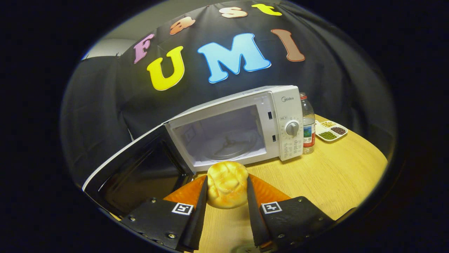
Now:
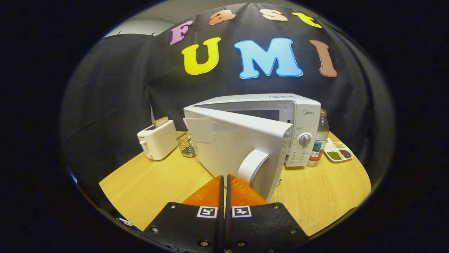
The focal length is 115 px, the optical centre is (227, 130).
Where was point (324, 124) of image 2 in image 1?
[308, 107]
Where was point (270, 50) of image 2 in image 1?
[234, 48]
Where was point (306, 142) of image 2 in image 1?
[294, 130]
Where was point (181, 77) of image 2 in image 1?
[151, 95]
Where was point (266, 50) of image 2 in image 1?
[229, 49]
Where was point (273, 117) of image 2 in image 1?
[252, 113]
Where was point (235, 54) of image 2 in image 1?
[200, 59]
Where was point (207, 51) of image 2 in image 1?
[172, 63]
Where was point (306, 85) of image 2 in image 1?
[278, 75]
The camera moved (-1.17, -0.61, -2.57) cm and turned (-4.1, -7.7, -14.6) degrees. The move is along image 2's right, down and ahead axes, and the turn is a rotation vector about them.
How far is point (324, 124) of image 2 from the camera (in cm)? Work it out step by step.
Same point in image 1: (308, 107)
Lens distortion: too large to triangulate
Depth by eye ~ 25.0 cm
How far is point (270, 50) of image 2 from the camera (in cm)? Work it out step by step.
Same point in image 1: (234, 48)
Lens distortion: too large to triangulate
Depth by eye ~ 43.7 cm
